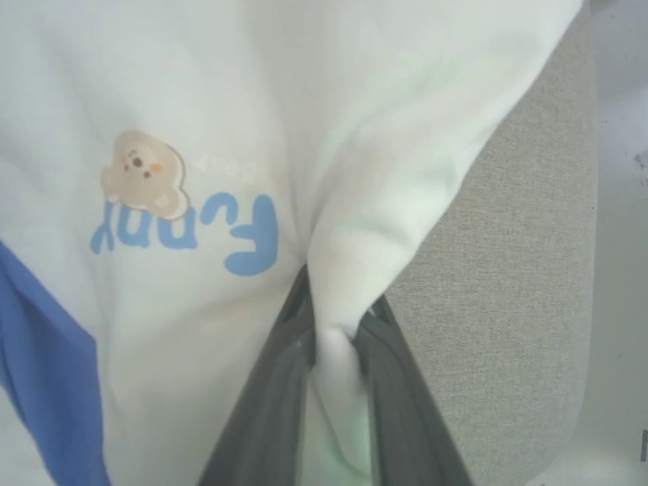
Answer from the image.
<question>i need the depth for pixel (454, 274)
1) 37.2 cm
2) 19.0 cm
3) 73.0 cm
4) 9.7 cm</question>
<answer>2</answer>
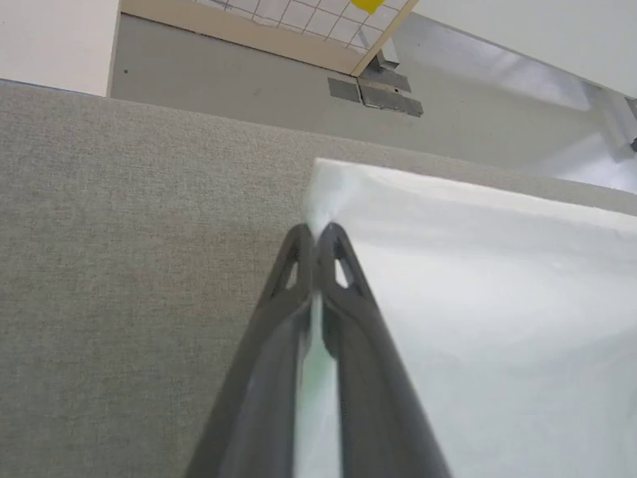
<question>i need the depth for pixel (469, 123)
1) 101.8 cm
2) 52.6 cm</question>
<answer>1</answer>
